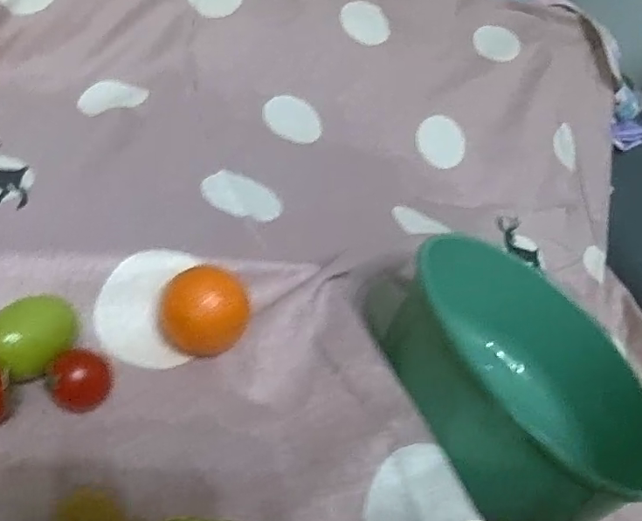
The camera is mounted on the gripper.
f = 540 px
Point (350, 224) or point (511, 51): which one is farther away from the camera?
point (511, 51)
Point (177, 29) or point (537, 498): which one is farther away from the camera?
point (177, 29)
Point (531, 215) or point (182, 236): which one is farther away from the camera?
point (531, 215)
